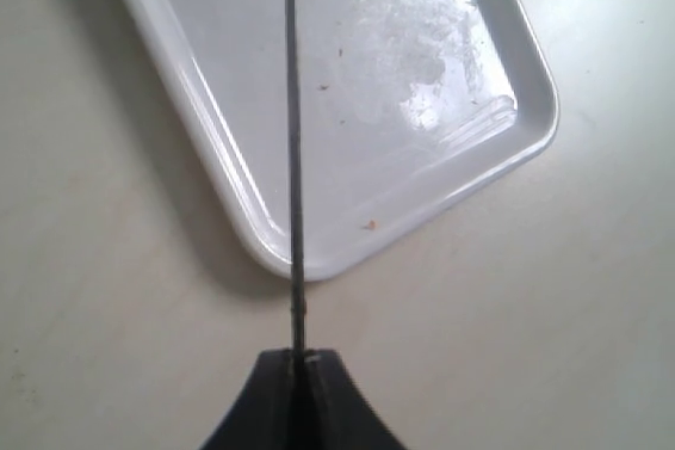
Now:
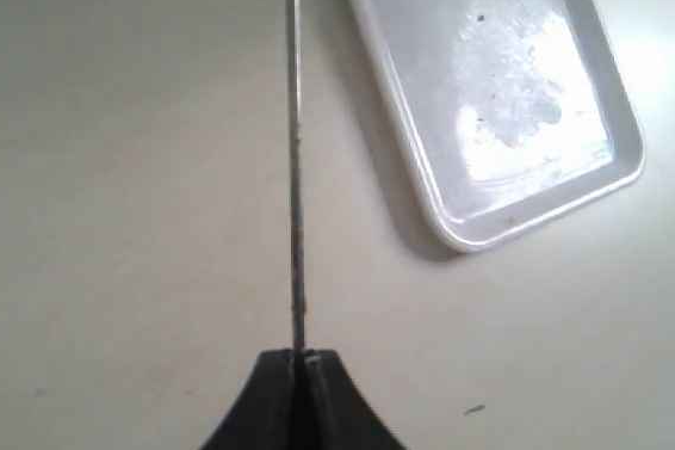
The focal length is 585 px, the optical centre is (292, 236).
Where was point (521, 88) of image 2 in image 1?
[382, 38]
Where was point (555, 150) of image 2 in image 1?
[435, 118]
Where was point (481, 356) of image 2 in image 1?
hidden
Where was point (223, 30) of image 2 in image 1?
out of view
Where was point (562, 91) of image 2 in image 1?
[442, 34]
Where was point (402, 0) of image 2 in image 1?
out of view
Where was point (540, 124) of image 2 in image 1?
[413, 85]
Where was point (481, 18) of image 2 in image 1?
out of view
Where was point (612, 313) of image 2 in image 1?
[525, 320]
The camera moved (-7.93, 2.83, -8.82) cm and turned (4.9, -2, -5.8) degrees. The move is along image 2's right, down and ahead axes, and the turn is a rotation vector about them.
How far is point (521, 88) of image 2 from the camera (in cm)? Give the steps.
Same point in image 1: (382, 38)
Lens distortion: small
With the camera's turn undone = (382, 38) rotated by (-4.9, 2, 5.8) degrees = (417, 102)
Disparity in x = 417 - 521 = -104 px
Pixels from centre = 417 - 292 = 125 px
Depth = (focal length · move right - pixels from centre · move ahead) / disparity = (585 · (-7.93) - 125 · (-8.82)) / (-104) = (-4639.05 - (-1102.5)) / (-104) = -3536.55 / (-104) = 34.0 cm
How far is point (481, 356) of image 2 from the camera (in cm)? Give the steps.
Same point in image 1: hidden, so can't triangulate
Estimated depth ≈ 30.5 cm
